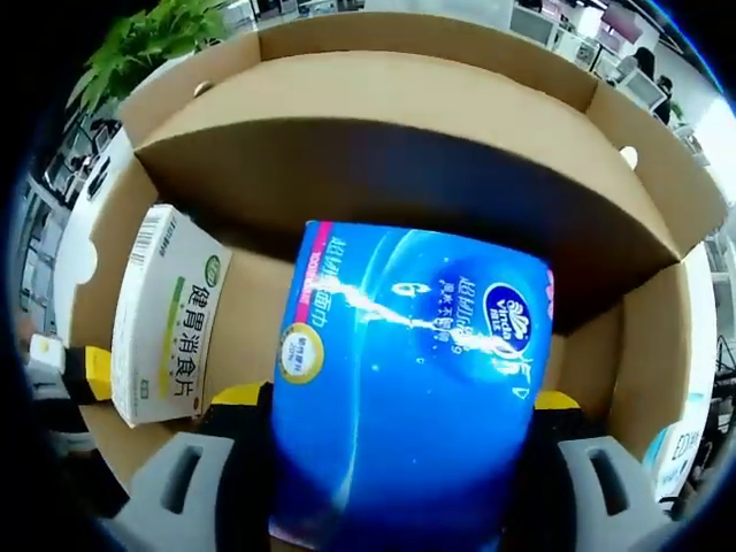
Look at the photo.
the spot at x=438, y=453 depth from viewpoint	2.4 inches
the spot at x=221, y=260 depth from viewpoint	4.9 inches
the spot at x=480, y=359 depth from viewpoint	2.6 inches
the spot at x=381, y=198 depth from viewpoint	3.1 inches
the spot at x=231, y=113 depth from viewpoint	2.4 inches
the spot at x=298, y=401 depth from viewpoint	2.6 inches
